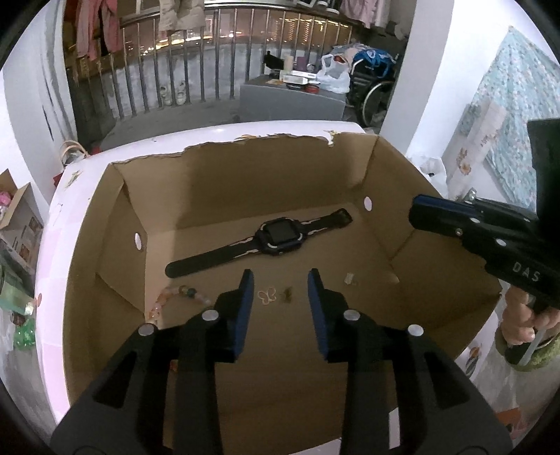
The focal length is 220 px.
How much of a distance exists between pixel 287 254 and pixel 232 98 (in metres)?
2.070

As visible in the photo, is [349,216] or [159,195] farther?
[349,216]

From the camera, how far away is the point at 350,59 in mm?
1146

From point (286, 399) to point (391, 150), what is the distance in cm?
26.6

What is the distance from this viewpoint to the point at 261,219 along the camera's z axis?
0.262 metres

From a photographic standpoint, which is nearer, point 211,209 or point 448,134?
point 211,209

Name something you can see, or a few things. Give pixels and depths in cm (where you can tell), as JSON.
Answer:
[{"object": "grey cabinet", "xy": [290, 102], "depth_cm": 94.3}, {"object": "black watch", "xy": [276, 238], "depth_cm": 23.3}, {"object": "open cardboard box", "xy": [116, 224], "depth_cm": 15.0}, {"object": "beaded bracelet", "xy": [174, 298]}, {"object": "tiny dark charm", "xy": [287, 296], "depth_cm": 20.5}]

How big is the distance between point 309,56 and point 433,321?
2.333 meters

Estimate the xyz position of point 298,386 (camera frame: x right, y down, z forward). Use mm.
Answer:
(15, 142, 148)

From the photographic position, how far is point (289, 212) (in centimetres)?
27.4

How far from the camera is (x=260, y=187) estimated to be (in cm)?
23.2

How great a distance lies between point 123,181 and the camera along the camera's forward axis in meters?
0.164

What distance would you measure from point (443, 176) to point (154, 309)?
1.455 metres

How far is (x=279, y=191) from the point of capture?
0.806 ft

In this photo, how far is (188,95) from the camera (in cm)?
165.7

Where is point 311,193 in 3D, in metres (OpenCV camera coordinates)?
(0.037, -0.037, 0.263)

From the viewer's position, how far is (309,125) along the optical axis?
45.8 cm
